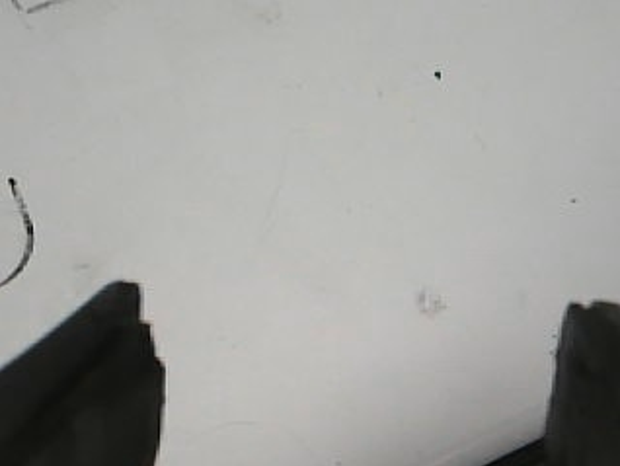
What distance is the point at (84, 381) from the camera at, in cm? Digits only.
9.8
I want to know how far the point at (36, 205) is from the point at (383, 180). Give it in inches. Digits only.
4.7
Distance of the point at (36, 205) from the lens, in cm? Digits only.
33.5
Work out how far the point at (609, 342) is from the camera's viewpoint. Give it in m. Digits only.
0.103
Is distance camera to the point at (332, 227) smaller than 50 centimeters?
Yes
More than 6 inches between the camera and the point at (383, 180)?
Yes
